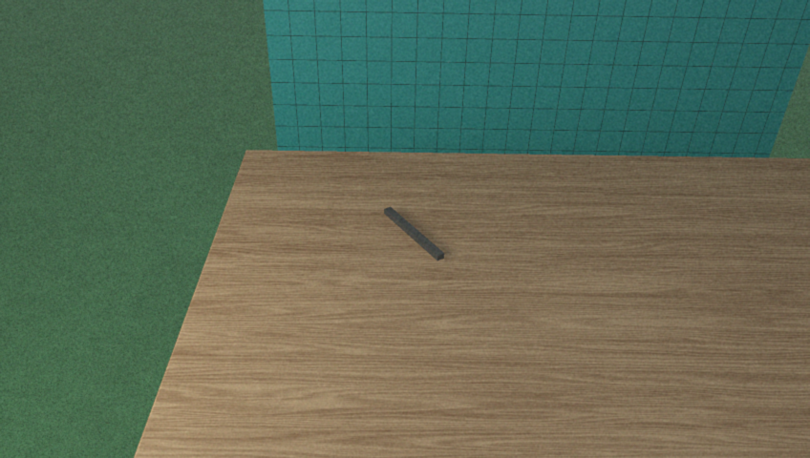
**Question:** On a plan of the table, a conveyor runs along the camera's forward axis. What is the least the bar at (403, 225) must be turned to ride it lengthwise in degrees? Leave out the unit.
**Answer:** 34

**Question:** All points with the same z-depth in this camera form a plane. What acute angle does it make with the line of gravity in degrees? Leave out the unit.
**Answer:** 36

